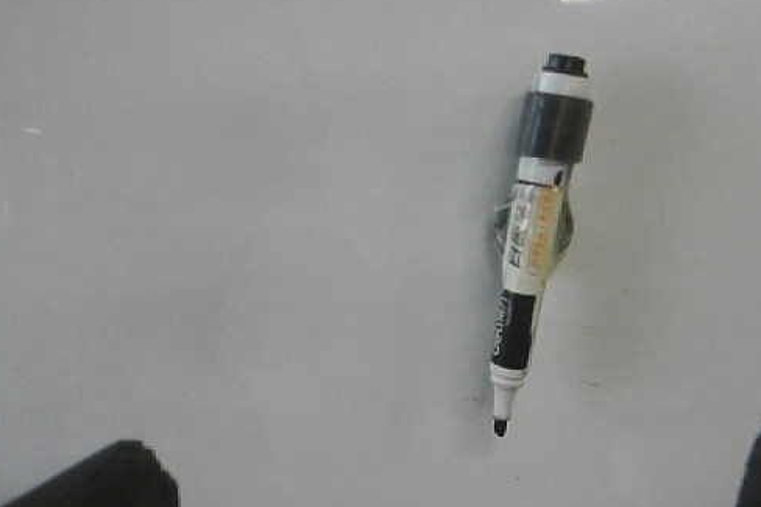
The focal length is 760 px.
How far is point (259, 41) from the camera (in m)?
0.275
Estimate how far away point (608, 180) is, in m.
0.283
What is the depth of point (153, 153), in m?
0.291
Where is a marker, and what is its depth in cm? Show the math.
Pixel: (535, 216)
Edge pixels: (498, 434), (561, 55)
Size in pixels = √((561 - 498)² + (434 - 55)²) = 384 px
True size ≈ 14.1 cm
Depth = focal length · true size / size in pixels = 760 · 14.1 / 384 = 27.9 cm
